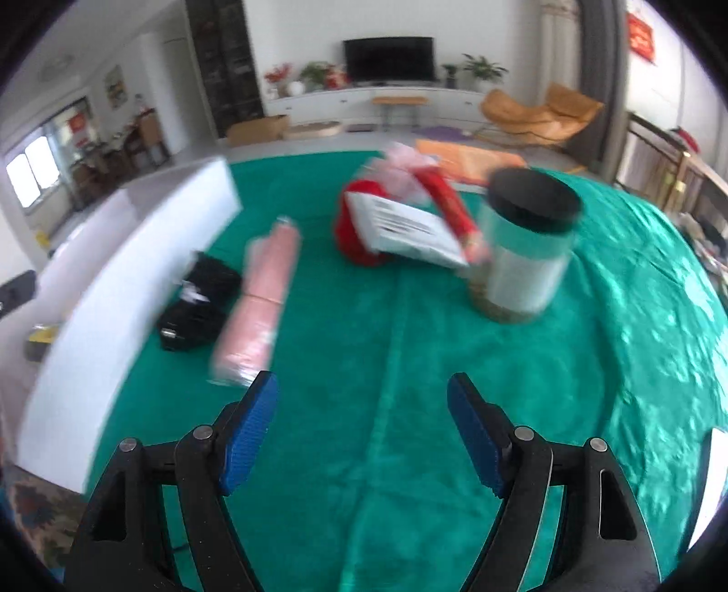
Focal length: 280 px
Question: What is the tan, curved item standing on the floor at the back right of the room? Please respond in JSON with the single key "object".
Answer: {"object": "lounge chair"}

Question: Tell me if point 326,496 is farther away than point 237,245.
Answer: No

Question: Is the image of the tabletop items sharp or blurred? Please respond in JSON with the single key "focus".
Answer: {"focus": "blurred"}

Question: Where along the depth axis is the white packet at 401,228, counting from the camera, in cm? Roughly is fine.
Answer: 24 cm

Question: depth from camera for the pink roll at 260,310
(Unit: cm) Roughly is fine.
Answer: 22 cm

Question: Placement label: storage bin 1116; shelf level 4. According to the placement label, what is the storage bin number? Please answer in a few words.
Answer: Storage bin 1116

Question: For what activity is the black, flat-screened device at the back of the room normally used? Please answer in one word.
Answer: Viewing

